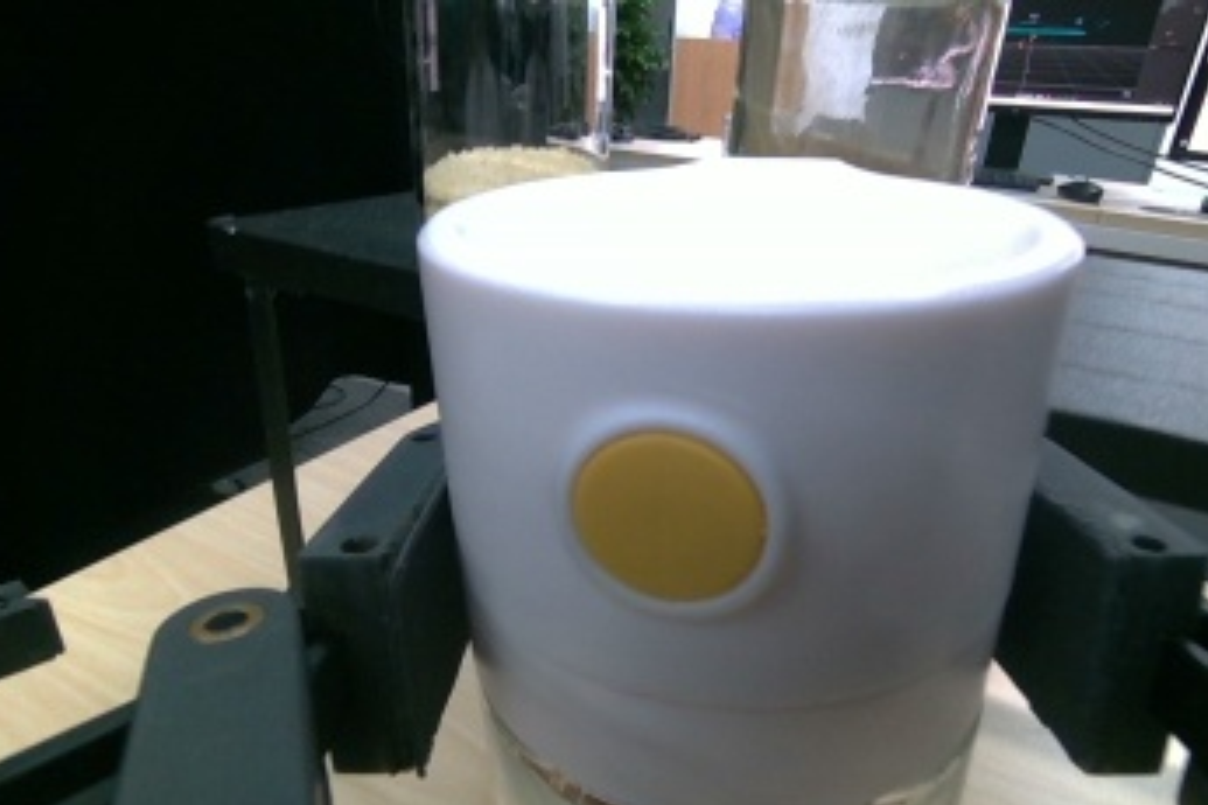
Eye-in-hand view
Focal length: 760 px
Q: Please report the distance between the lens and the yellow round button.
A: About 5.8cm.
Q: What's the yellow round button's width?
A: Around 1.5cm across.
Q: How much is the distance from the yellow round button near <670, 505> to the tall jar near <512, 57>?
A: 17.9cm
